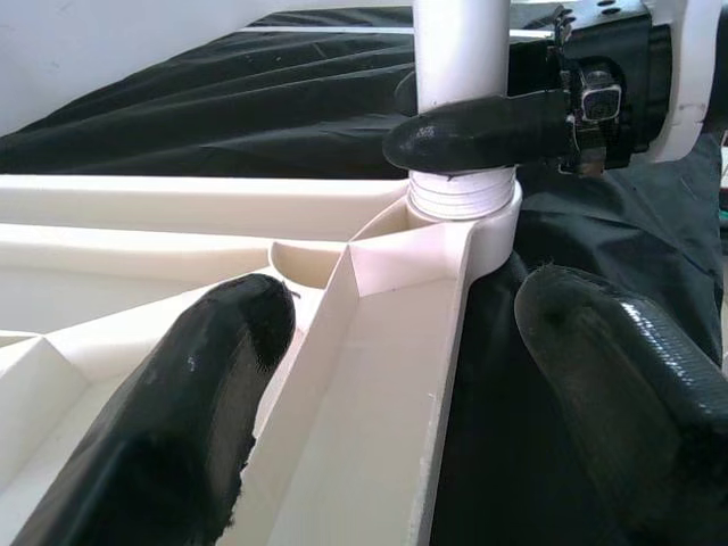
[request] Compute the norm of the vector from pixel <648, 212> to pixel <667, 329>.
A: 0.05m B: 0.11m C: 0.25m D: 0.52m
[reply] C
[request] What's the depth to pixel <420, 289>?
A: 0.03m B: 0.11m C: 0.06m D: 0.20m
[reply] D
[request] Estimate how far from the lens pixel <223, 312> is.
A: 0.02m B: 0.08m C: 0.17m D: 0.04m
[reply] B
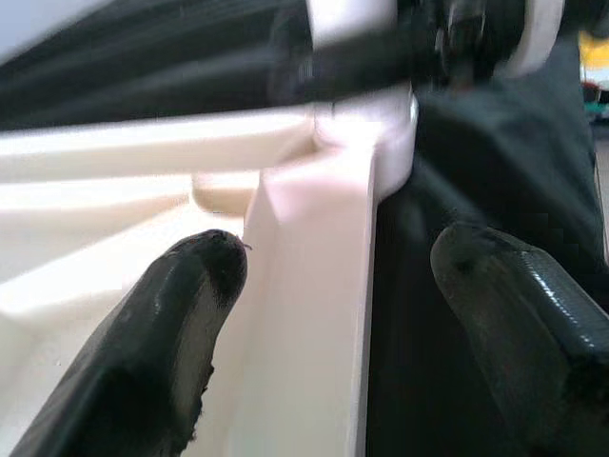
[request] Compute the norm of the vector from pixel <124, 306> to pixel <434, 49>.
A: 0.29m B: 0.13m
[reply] B
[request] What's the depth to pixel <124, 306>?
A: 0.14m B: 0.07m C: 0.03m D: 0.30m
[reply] B
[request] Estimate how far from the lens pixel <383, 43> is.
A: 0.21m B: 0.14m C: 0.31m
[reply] B
